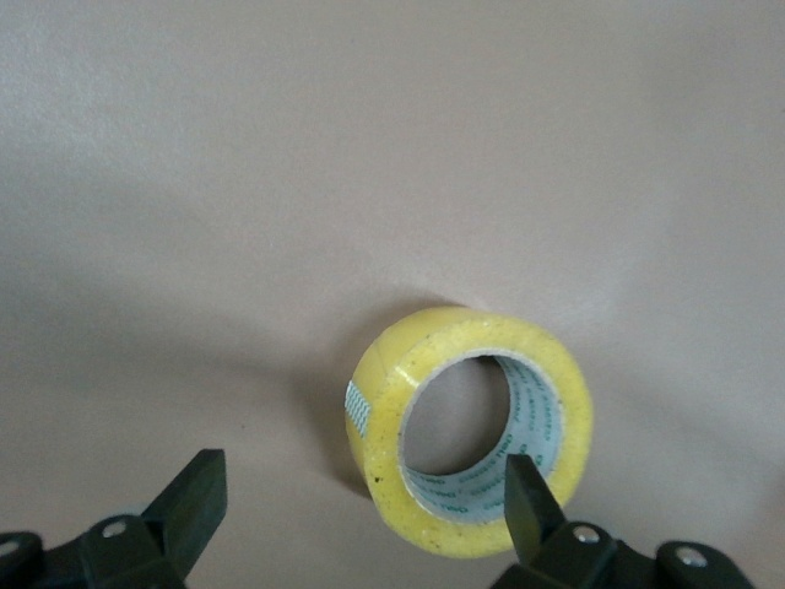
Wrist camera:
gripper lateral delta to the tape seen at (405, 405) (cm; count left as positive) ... -1.4
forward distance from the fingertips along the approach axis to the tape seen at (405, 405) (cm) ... 3.3
